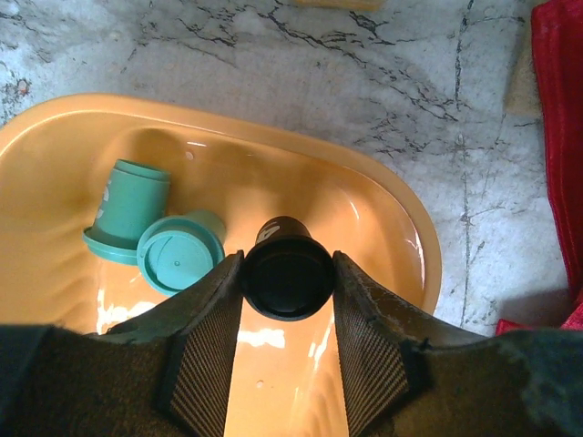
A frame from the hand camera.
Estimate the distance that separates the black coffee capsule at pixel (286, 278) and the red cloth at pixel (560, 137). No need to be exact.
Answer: 6in
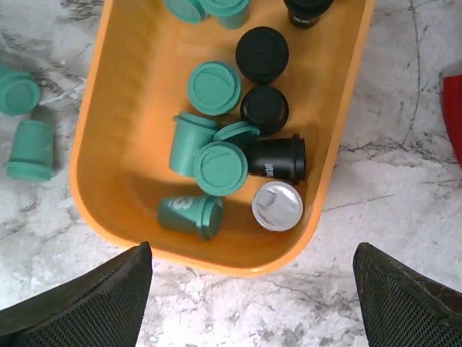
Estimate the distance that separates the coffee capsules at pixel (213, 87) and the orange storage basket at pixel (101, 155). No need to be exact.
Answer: 4in
